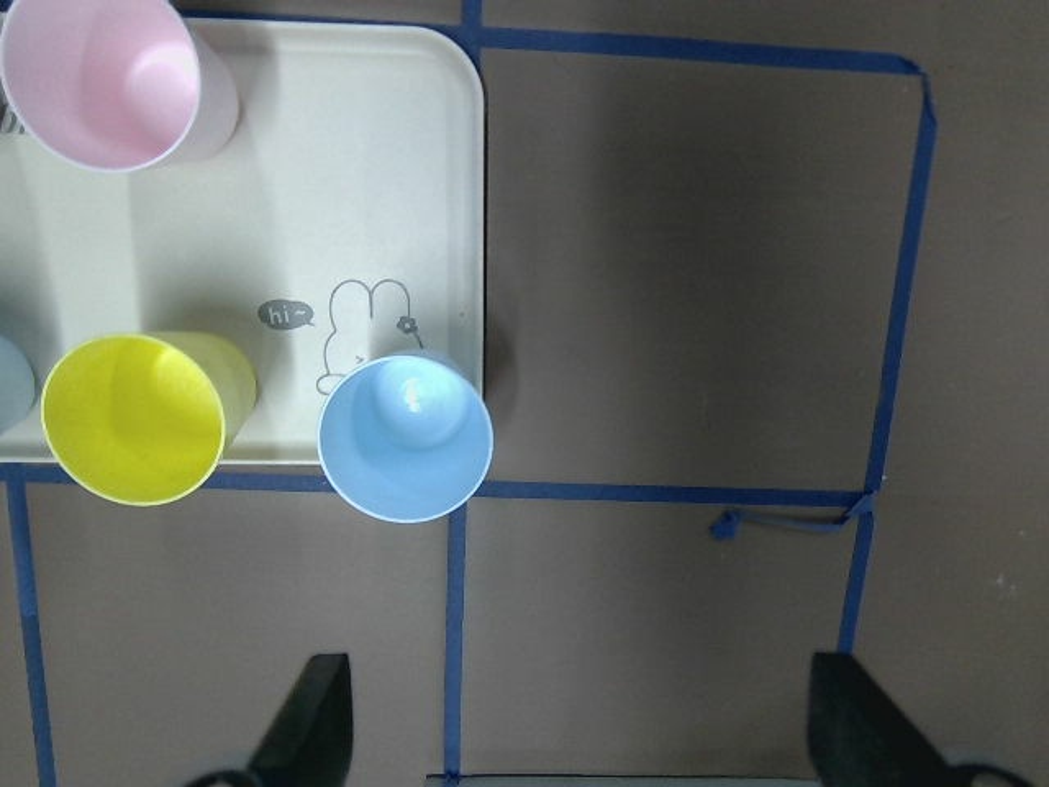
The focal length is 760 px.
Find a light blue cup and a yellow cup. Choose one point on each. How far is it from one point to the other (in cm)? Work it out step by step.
Light blue cup: at (405, 441), depth ≈ 41.2 cm
Yellow cup: at (143, 410), depth ≈ 37.9 cm
Gap in the image plane ≈ 12.7 cm
Depth gap = 41.2 − 37.9 = 3.3 cm
Total distance = √(gap in the image plane² + depth gap²) = √(12.7² + 3.3²) = 13.1 cm
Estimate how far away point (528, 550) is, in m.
0.441
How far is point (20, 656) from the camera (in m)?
0.436
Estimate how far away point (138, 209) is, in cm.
38.4
